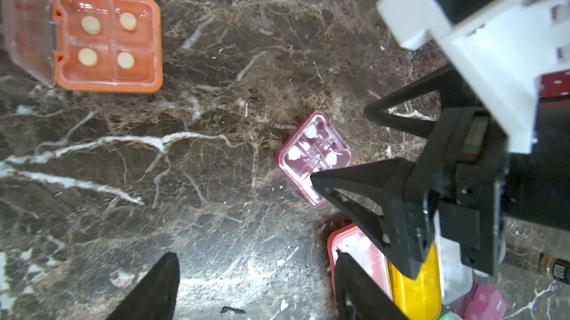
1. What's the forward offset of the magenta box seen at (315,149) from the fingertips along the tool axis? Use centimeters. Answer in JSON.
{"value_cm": 13.7}
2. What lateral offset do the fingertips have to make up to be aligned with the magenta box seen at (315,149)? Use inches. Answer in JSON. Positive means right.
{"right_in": 2.4}
